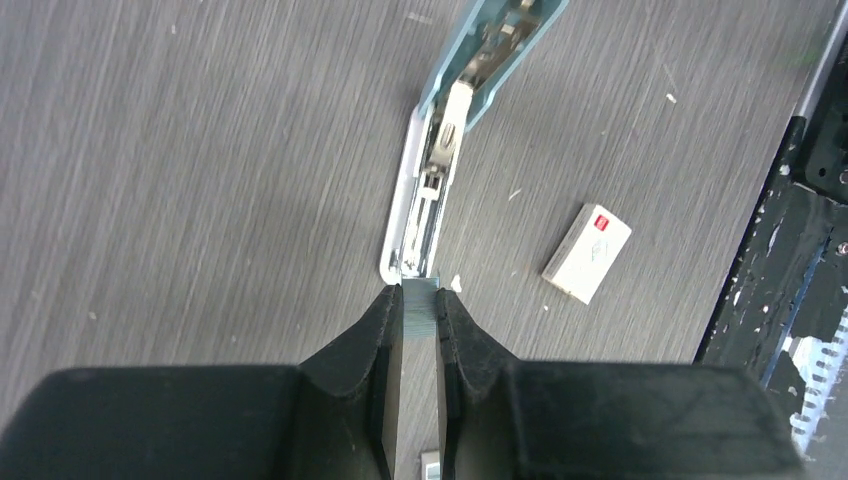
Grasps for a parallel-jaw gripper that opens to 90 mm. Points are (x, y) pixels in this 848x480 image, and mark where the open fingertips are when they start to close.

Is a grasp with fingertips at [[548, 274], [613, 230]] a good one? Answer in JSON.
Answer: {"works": false, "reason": "too_narrow"}

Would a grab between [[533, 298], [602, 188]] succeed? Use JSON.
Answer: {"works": true}

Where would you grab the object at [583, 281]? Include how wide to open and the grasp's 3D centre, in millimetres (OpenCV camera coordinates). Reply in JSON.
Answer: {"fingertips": [[551, 230], [610, 272]], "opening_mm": 52, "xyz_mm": [100, 6, 274]}

